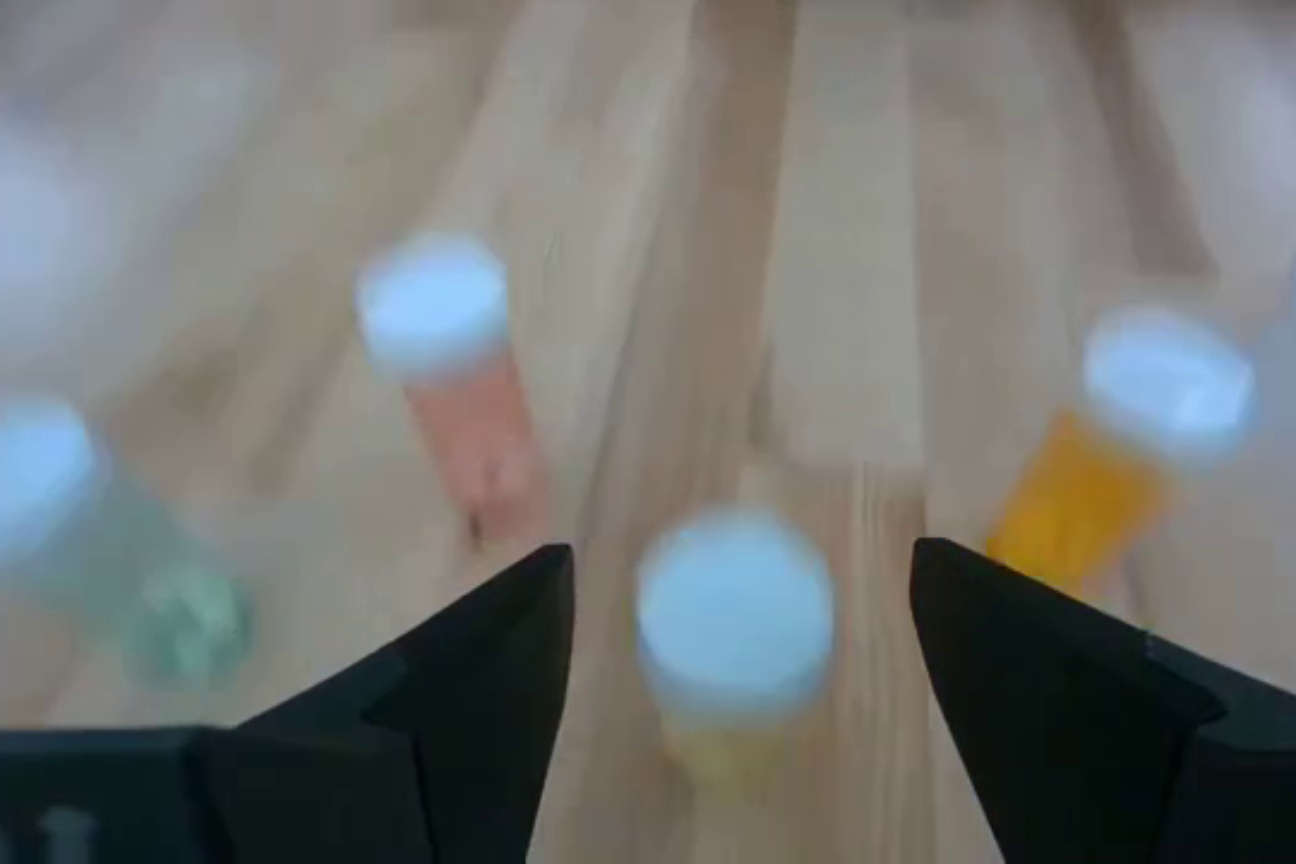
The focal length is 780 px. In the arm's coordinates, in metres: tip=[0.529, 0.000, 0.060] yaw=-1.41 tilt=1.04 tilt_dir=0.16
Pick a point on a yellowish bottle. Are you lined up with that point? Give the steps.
Yellowish bottle: pixel (730, 630)
Spot straight below the gripper: (738, 575)
Offset right in the picture ≈ -0.003 m
Offset up in the picture ≈ -0.010 m
Picture right, in the arm's axes = (cos(yaw), sin(yaw)) = (cos(-1.41), sin(-1.41)) = (0.160, -0.987)
Picture up, in the arm's axes = (-sin(yaw), cos(yaw)) = (0.987, 0.160)
Move = offset right * picture right + offset up * picture up = -0.003 * (0.160, -0.987) + (-0.010) * (0.987, 0.160) = (-0.010, 0.001) m
Target = tip + move = (0.529, 0.000) + (-0.010, 0.001) = (0.519, 0.001) m
Length of the move = sqrt((-0.010)^2 + 0.001^2) = 0.010 m
Lined up (within 0.02 m)? 0.010 < 0.02, so yes
